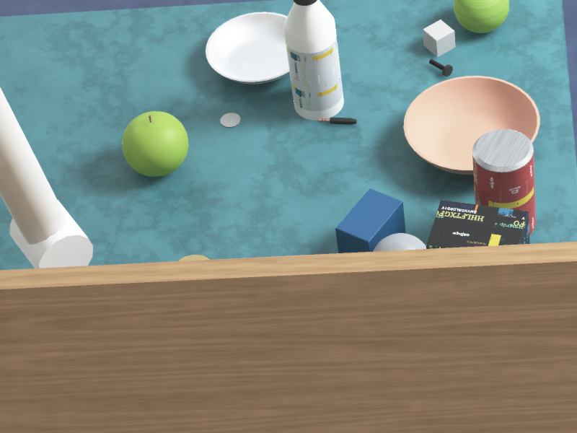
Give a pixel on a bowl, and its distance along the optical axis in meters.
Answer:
(466, 117), 2.658 meters

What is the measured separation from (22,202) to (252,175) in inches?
14.88

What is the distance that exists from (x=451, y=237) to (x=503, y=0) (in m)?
0.52

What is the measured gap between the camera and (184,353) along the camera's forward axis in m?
1.78

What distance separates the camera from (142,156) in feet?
8.54

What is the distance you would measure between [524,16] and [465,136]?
0.22 m

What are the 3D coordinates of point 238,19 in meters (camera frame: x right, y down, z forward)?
(-0.062, -0.242, 2.791)

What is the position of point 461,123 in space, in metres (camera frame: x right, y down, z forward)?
(0.203, -0.109, 2.654)

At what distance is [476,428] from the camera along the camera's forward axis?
72.39 inches

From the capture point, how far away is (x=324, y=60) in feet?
8.61

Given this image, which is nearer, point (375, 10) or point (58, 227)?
point (58, 227)

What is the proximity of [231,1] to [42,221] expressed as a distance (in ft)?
6.27

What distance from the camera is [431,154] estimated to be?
2614mm

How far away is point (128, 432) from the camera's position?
1.85 metres

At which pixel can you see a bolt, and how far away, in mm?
(444, 69), 2709 mm

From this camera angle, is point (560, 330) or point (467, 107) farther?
point (467, 107)

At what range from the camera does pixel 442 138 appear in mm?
2640

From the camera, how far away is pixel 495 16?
107.40 inches

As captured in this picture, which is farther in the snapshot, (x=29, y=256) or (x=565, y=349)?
(x=29, y=256)
